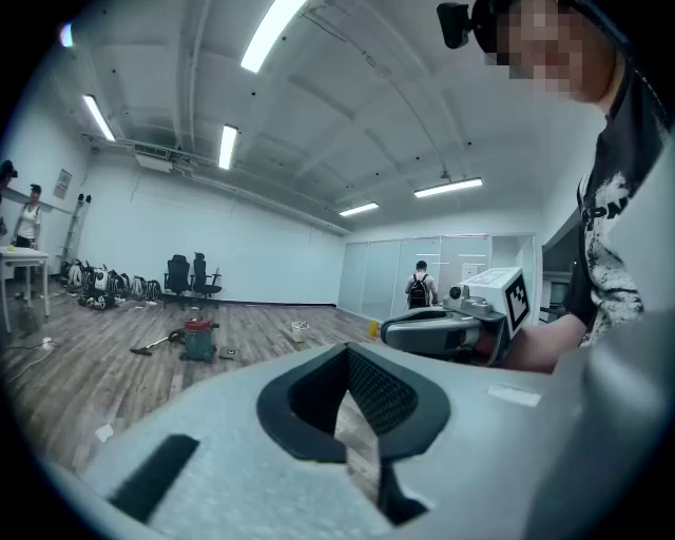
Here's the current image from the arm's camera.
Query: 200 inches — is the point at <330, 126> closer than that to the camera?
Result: yes
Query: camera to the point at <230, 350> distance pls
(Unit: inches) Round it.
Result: 63 inches
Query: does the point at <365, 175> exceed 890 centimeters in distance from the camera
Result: no
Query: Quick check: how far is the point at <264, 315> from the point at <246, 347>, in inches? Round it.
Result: 63 inches
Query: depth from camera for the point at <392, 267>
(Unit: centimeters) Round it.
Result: 432 centimeters
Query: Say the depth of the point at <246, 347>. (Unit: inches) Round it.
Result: 71 inches
